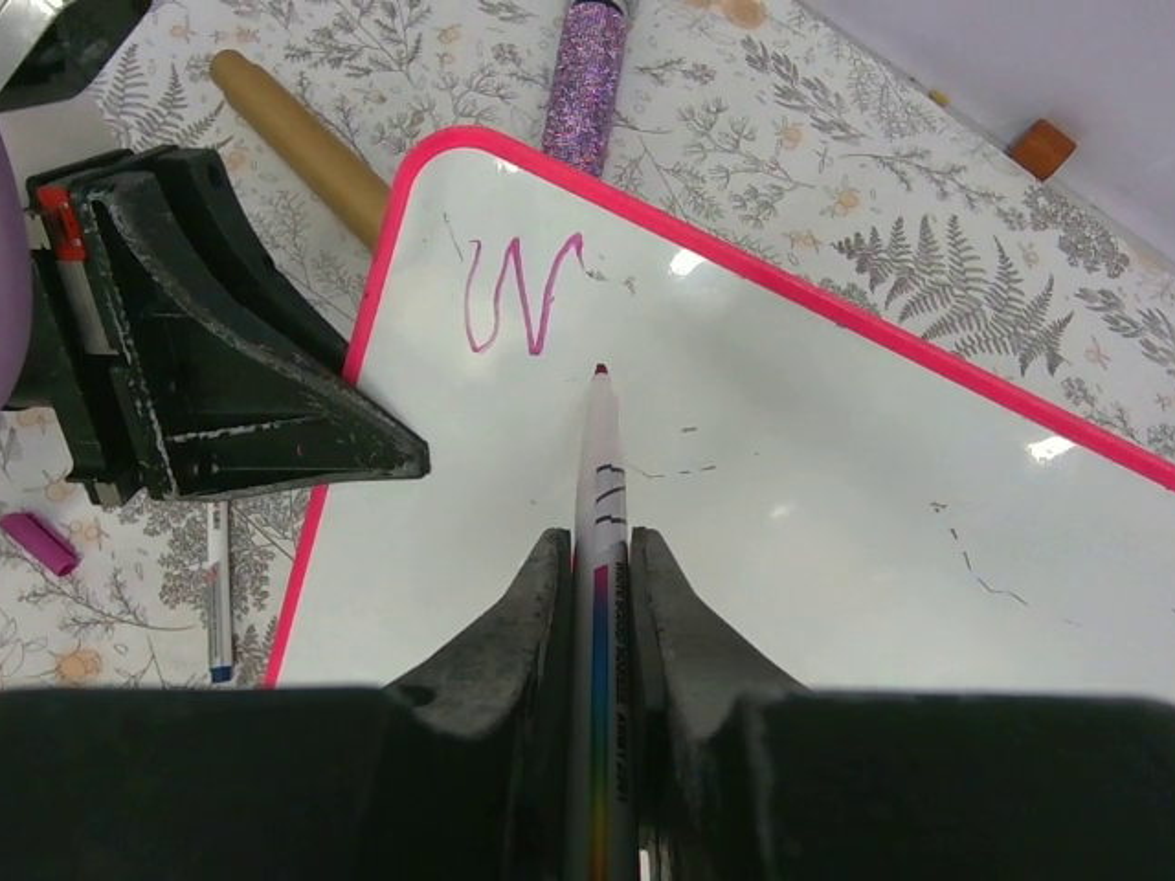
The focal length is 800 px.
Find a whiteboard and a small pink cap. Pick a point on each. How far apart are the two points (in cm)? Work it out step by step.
Whiteboard: at (926, 533), depth ≈ 23.0 cm
Small pink cap: at (22, 524), depth ≈ 39.7 cm
Difference in the image plane ≈ 38.8 cm
Depth difference = 39.7 − 23.0 = 16.7 cm
Straight-line distance = √(difference in the image plane² + depth difference²) = √(38.8² + 16.7²) = 42.2 cm
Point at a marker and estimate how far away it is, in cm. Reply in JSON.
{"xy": [217, 549], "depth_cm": 40.2}
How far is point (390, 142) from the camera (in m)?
0.49
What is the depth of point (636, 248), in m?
0.22
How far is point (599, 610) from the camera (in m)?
0.11
